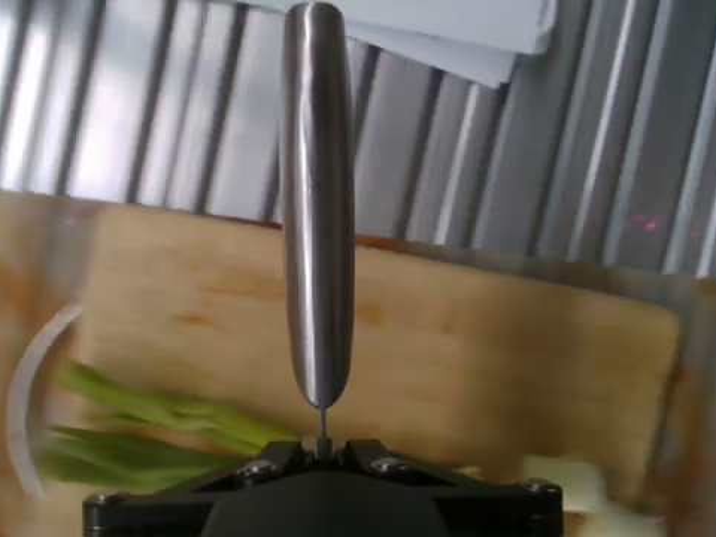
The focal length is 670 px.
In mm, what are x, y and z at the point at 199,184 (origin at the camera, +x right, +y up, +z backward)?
(-89, 47, -376)

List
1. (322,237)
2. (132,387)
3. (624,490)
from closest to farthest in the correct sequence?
(322,237) < (132,387) < (624,490)

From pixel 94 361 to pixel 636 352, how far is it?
29.6cm

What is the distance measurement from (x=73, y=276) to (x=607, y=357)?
0.295 meters

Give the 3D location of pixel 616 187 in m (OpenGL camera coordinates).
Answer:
(0.151, 0.048, -0.400)

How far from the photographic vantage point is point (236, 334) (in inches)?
14.21

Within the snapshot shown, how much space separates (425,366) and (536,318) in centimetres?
6.7

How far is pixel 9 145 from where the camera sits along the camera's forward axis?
365mm

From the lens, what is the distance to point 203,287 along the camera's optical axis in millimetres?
358

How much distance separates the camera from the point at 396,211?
38.7 centimetres

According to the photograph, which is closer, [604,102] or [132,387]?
[132,387]

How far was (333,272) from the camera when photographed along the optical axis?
154 mm

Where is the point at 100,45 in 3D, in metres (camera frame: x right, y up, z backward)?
(-0.142, 0.123, -0.368)

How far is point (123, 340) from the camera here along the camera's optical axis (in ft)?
1.167

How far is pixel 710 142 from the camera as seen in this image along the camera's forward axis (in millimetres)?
403

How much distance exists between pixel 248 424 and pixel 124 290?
0.097 m

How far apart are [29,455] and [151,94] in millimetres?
208

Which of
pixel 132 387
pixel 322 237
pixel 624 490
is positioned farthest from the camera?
pixel 624 490

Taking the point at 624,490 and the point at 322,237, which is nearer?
the point at 322,237

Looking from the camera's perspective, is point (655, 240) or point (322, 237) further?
point (655, 240)

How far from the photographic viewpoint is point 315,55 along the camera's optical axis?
0.485 feet

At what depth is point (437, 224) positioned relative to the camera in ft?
1.280

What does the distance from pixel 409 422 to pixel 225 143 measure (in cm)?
18.6
